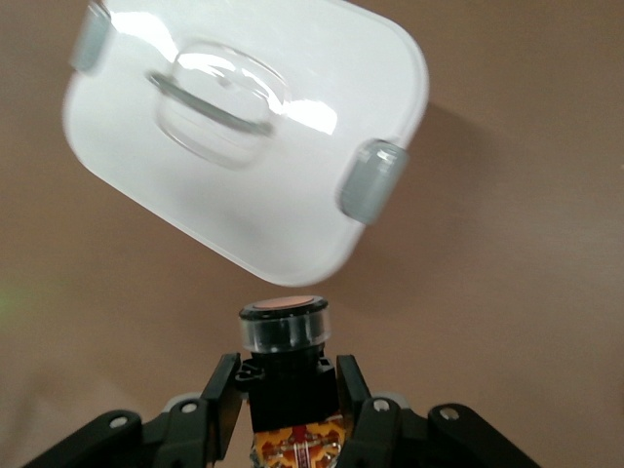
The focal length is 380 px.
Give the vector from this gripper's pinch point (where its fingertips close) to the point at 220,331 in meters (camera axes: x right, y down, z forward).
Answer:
(-0.117, 0.072, 0.353)

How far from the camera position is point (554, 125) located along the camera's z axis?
1.295 ft

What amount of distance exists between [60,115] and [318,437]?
0.643 metres

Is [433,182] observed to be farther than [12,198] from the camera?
No

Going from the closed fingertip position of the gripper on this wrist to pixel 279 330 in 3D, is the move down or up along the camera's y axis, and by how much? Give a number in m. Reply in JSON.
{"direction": "up", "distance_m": 0.025}

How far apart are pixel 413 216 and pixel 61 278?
1.781ft

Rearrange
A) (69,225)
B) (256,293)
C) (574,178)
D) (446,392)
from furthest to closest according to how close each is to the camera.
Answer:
1. (69,225)
2. (256,293)
3. (446,392)
4. (574,178)

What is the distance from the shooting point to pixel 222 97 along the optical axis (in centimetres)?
33.6

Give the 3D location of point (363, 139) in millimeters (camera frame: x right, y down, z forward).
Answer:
(39, -76, 298)

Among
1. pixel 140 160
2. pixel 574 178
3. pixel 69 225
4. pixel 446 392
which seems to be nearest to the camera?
pixel 140 160

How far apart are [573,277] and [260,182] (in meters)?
0.340

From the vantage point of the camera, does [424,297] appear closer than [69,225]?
Yes

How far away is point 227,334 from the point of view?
0.514 meters

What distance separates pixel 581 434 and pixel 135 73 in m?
0.589

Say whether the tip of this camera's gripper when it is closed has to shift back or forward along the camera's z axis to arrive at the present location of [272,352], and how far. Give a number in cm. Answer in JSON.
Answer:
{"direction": "back", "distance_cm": 2.4}

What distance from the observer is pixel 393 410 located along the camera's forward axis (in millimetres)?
113

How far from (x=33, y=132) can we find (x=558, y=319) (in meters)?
0.777

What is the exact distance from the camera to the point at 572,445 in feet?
1.320

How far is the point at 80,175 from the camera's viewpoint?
1.875ft

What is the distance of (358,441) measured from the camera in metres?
0.093

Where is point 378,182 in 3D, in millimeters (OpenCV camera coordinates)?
(50, -41, 293)

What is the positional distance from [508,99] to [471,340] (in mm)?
269

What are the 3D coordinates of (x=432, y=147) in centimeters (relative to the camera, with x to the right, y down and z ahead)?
(13.5, -10.0, 43.0)

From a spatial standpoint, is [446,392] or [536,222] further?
[446,392]

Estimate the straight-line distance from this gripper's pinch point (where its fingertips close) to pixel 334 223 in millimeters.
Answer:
161

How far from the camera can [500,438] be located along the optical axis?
0.097 m

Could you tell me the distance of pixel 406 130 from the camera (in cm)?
29.2
